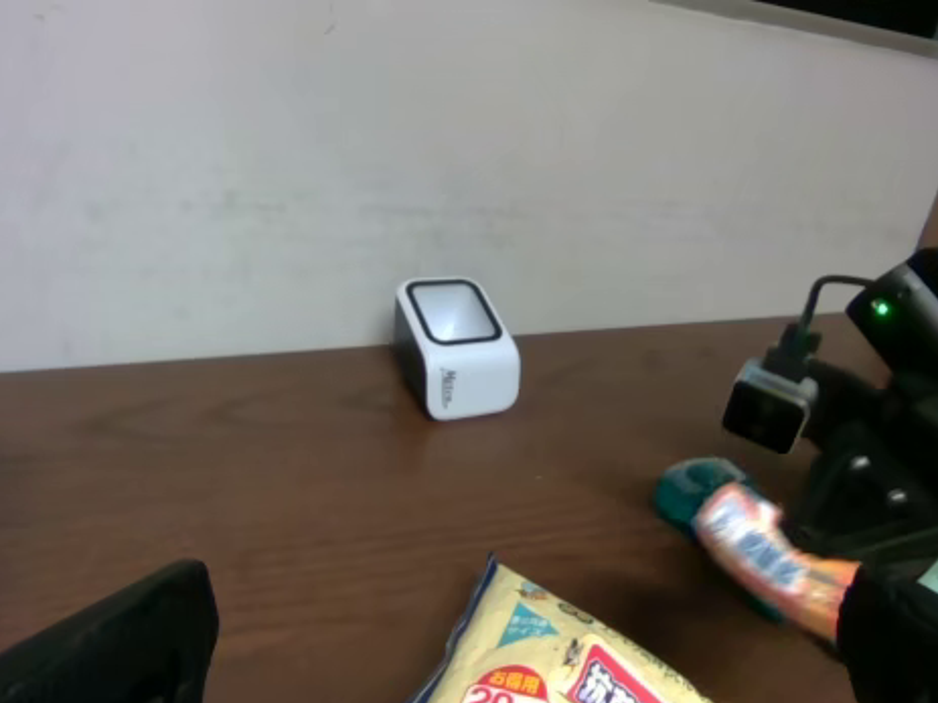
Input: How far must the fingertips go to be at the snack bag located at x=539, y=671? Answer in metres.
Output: About 0.222 metres.
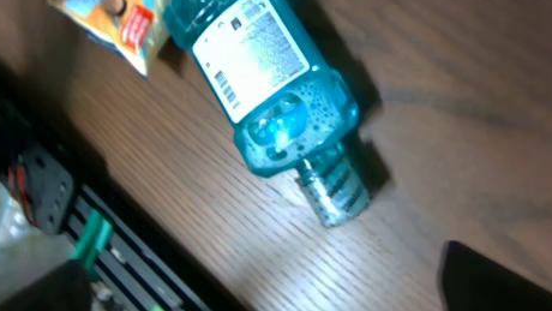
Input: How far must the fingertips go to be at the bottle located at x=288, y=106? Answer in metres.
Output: About 0.126 metres.
